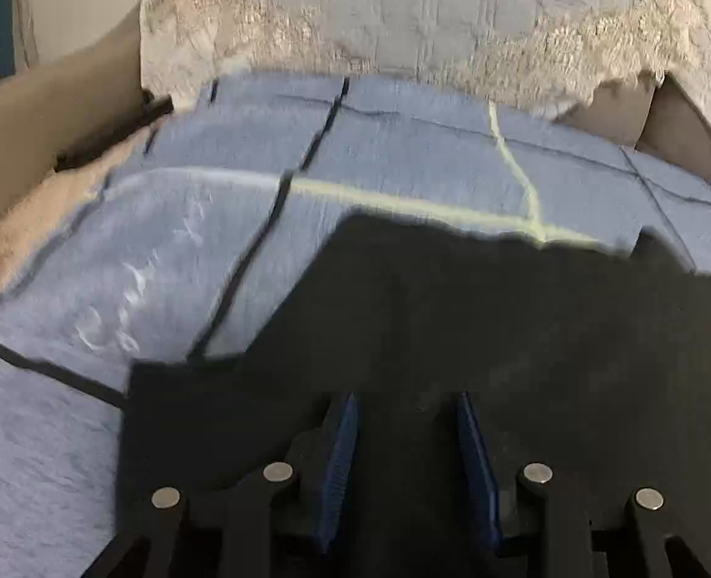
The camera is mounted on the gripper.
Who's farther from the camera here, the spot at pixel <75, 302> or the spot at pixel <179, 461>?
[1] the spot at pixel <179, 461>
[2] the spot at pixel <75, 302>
2
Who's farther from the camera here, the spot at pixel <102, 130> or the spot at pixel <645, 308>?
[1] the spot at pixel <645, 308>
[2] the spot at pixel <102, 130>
2
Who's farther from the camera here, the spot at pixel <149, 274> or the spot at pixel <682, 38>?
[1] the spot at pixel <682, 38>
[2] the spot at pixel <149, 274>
1
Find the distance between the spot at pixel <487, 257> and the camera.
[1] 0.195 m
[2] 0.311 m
1
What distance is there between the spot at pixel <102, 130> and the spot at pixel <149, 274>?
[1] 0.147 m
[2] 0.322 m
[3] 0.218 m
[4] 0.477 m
2
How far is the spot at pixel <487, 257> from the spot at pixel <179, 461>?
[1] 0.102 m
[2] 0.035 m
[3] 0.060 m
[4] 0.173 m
4
